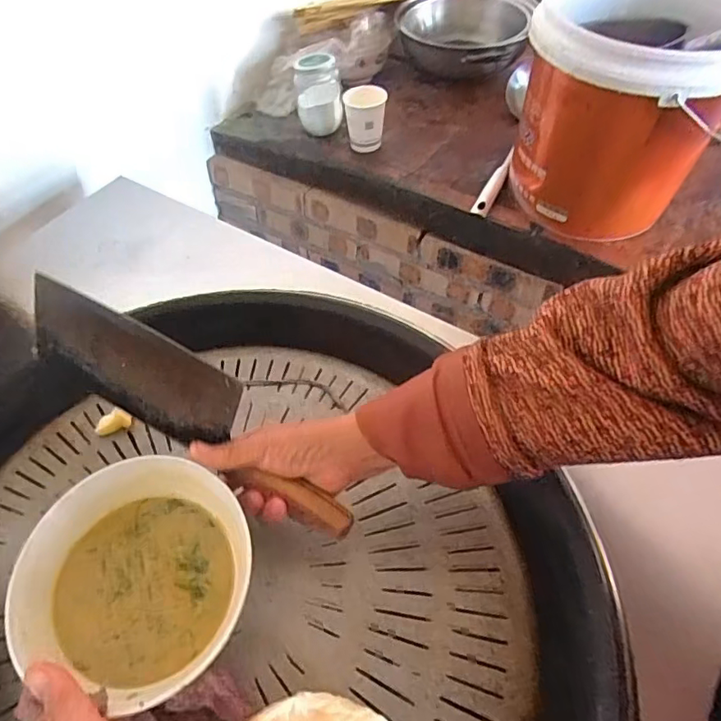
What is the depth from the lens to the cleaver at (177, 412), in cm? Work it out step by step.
Edges: (34, 308), (349, 512)
True size across the line of sight ≈ 30.8 cm
Size in pixels = √((349 − 34)² + (512 − 308)²) = 375 px
Focal length ≈ 540 px
Distance from the camera = focal length × true size / size in pixels = 540 × 30.8 / 375 = 44.4 cm
